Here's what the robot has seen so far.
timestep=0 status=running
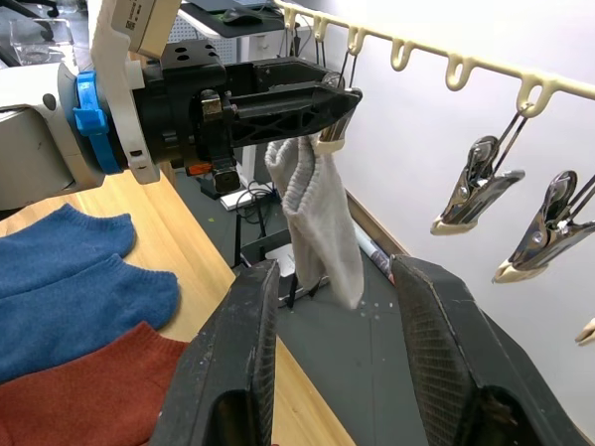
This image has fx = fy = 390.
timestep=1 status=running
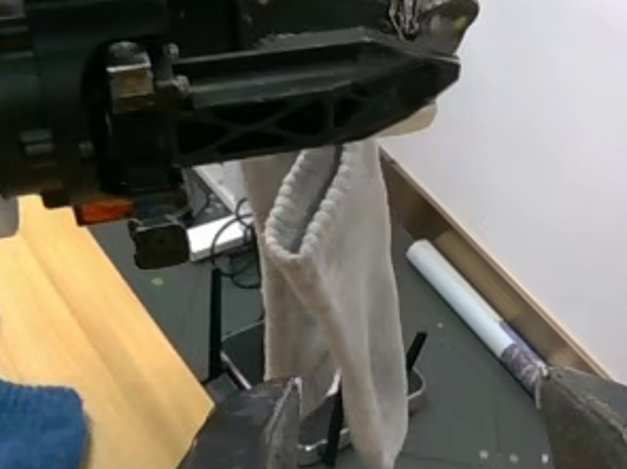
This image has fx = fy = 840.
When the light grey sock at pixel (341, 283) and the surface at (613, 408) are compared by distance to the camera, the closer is the surface at (613, 408).
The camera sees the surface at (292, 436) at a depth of 9.3 centimetres.
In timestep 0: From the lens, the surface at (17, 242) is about 38.1 centimetres away.
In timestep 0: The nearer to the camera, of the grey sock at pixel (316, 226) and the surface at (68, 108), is the surface at (68, 108).
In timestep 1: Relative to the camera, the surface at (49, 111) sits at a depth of 18.8 centimetres.
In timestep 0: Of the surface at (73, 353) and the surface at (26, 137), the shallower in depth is the surface at (26, 137).
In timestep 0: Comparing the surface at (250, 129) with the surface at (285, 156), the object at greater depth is the surface at (285, 156).
